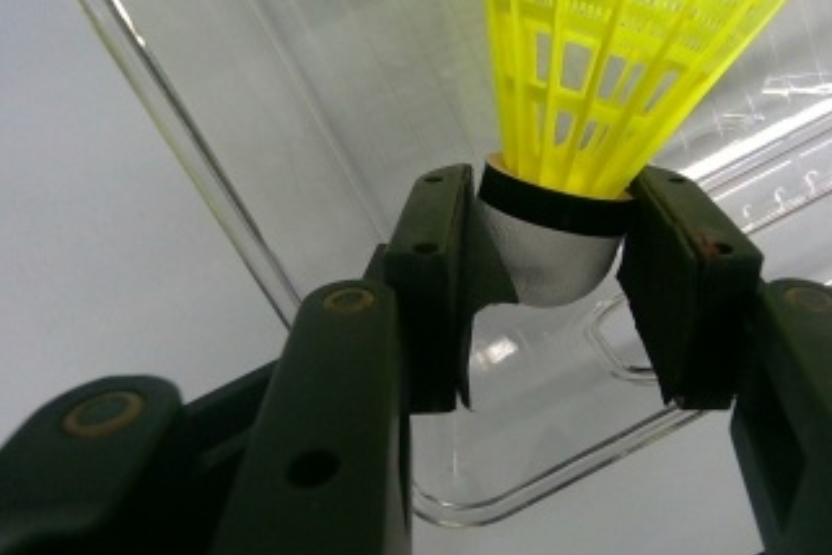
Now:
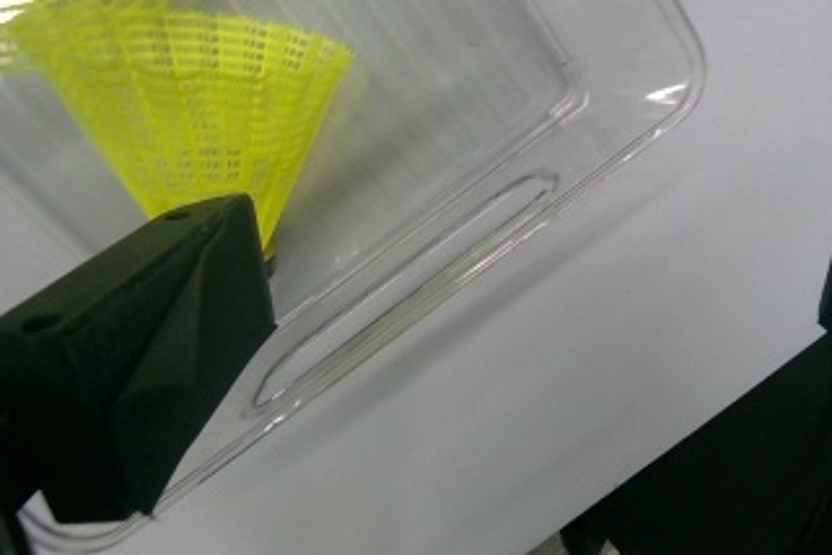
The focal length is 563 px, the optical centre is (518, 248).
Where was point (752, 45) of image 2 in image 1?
out of view
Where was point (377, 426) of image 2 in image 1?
[585, 419]
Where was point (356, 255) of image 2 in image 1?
hidden
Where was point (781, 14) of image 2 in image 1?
out of view
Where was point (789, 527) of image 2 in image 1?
out of view
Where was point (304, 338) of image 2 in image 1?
hidden
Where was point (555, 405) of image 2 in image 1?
hidden
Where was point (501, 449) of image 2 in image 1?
[705, 469]
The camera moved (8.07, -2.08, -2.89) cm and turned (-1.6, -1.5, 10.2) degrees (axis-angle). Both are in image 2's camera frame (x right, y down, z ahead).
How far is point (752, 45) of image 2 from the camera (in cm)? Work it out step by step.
Same point in image 1: out of view, so can't triangulate
Estimated depth ≈ 18.8 cm
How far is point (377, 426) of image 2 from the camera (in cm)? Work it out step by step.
Same point in image 1: (585, 419)
Lens distortion: small
Without the rotation = (585, 419) rotated by (1.6, 1.5, -10.2) degrees = (627, 387)
Disparity in x = 627 - 377 = 250 px
Pixels from centre = 627 - 518 = 109 px
Depth = (focal length · move right - pixels from centre · move ahead) / disparity = (563 · 8.07 - 109 · (-2.89)) / 250 = (4543.41 - (-315.01)) / 250 = 4858.42 / 250 = 19.4 cm
